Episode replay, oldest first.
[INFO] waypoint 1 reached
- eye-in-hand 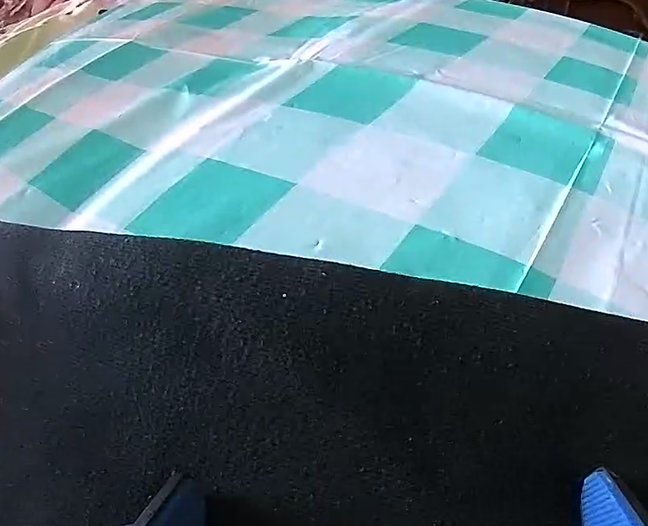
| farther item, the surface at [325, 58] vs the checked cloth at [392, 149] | surface at [325, 58] |
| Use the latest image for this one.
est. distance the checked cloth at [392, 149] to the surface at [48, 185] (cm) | 19.7 |
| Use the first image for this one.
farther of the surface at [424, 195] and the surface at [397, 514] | surface at [424, 195] |
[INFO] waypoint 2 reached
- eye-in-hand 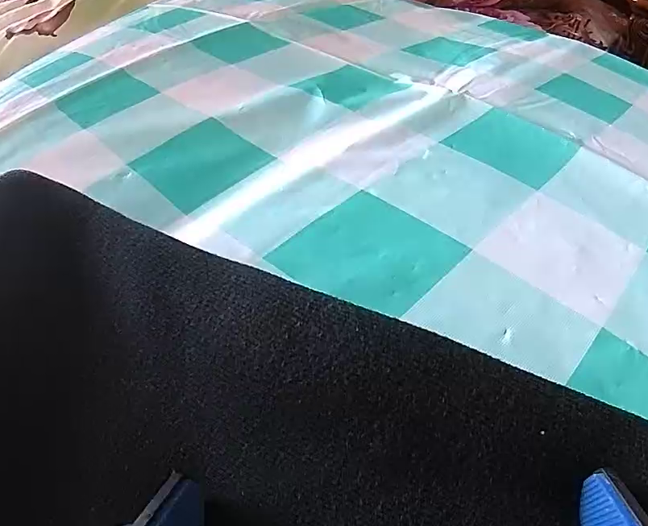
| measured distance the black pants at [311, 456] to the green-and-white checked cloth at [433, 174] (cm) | 15.2 |
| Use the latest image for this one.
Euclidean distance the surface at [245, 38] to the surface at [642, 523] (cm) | 39.6 |
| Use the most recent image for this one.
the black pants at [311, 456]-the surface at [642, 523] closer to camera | surface at [642, 523] |
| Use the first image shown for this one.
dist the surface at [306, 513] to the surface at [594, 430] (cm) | 7.4 |
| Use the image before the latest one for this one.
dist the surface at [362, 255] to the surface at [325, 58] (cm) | 19.7 |
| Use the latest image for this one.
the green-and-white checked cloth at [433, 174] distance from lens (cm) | 22.5 |
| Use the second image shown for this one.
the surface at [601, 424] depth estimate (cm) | 10.7 |
